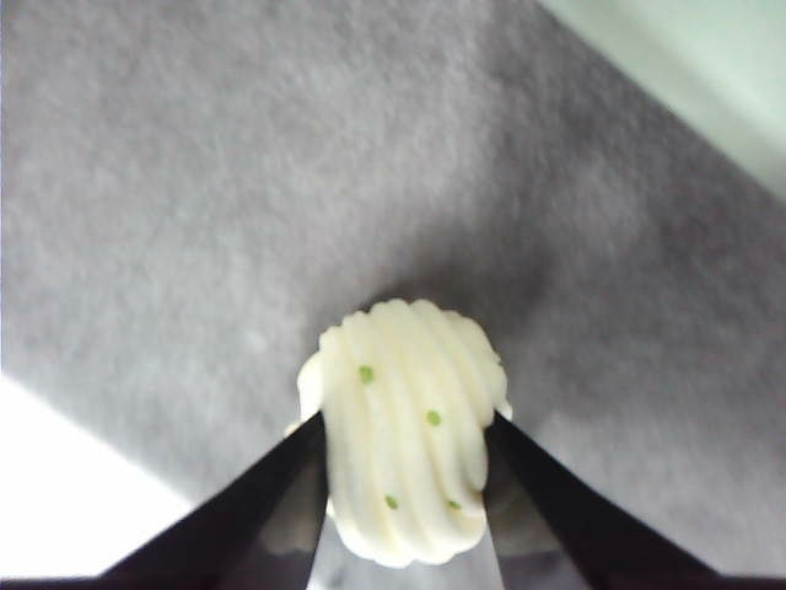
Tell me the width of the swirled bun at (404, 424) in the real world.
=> About 3.9 centimeters.
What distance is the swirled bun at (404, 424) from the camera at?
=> Depth: 10.5 centimeters.
